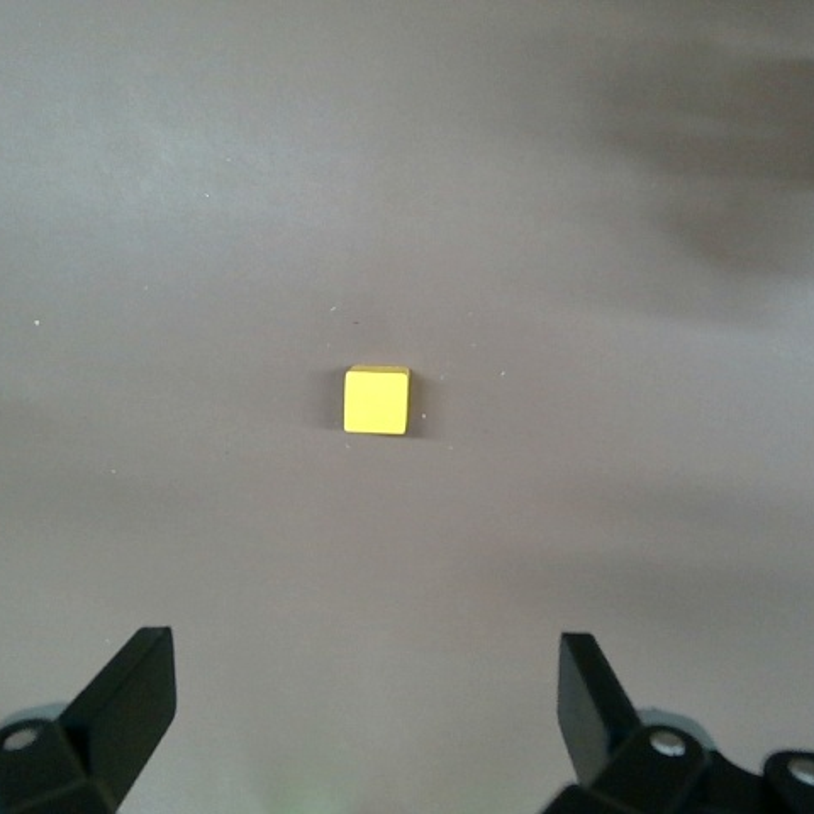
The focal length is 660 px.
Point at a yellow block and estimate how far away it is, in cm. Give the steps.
Position in the image: (375, 390)
Edges: (375, 433), (377, 367)
Size in pixels = √((377 − 375)² + (433 − 367)²) = 66 px
Physical size ≈ 5.3 cm
Depth = focal length × physical size / size in pixels = 660 × 5.3 / 66 = 53.0 cm
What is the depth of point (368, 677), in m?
0.622
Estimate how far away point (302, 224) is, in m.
0.550
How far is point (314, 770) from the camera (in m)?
0.644
